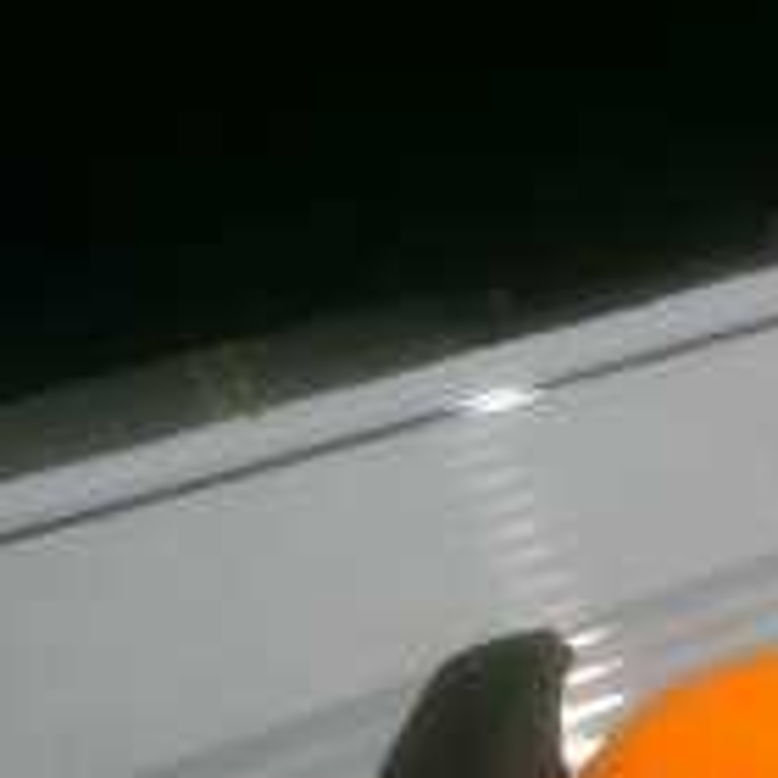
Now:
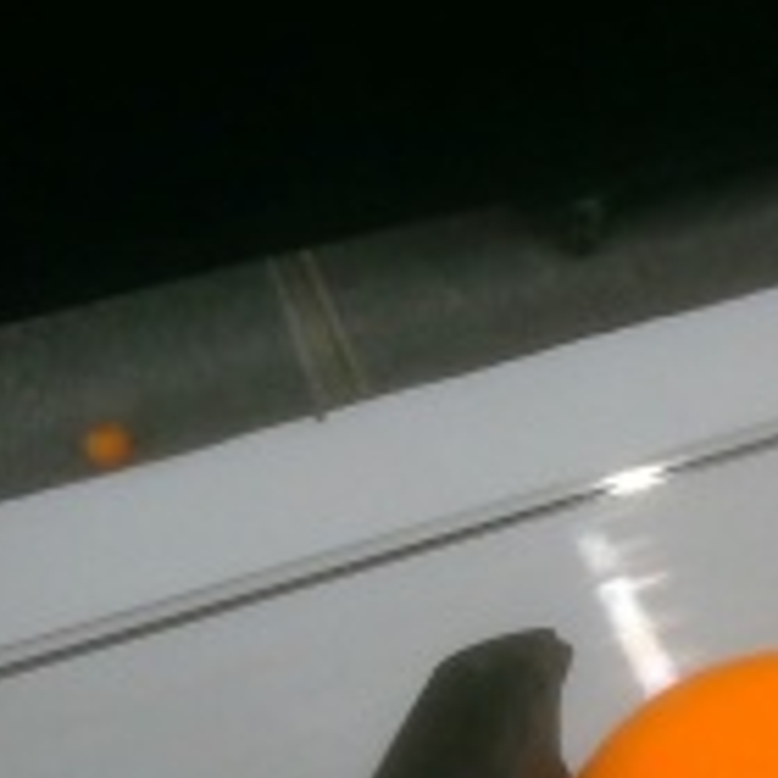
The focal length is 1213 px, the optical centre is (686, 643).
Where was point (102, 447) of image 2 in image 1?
hidden
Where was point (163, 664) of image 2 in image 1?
[128, 598]
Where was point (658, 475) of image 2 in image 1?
[514, 397]
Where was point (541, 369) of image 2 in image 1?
[437, 374]
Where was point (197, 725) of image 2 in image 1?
[158, 641]
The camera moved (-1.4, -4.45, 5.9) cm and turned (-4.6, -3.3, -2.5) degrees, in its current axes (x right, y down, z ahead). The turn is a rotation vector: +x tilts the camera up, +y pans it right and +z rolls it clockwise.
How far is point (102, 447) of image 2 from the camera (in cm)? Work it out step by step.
Same point in image 1: hidden, so can't triangulate
Estimated depth ≈ 118.9 cm
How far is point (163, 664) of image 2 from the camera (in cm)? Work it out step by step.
Same point in image 1: (128, 598)
Lens distortion: small
With the camera's turn undone = (128, 598) rotated by (4.6, 3.3, 2.5) degrees = (212, 480)
Shift in y = 480 - 664 = -184 px
Pixels from centre = 480 - 643 = -163 px
Depth = (focal length * move down - pixels from centre * move ahead) / shift = (1213 * (-4.45) - (-163) * 5.9) / (-184) = (-5397.85 - (-961.7)) / (-184) = -4436.15 / (-184) = 24.1 cm
